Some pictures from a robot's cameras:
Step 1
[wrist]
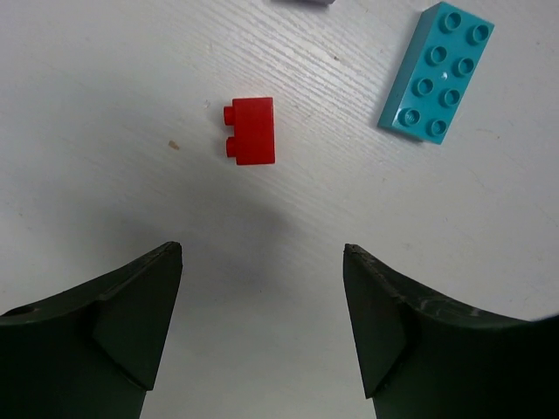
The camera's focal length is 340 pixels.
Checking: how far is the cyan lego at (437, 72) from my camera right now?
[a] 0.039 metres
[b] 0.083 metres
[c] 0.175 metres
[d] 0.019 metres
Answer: [c]
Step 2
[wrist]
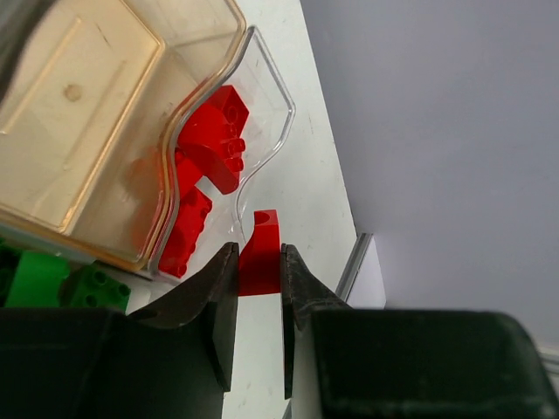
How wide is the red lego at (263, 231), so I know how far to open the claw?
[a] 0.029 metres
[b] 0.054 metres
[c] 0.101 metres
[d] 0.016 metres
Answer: [d]
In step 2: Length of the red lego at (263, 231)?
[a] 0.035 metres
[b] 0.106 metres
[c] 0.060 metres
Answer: [a]
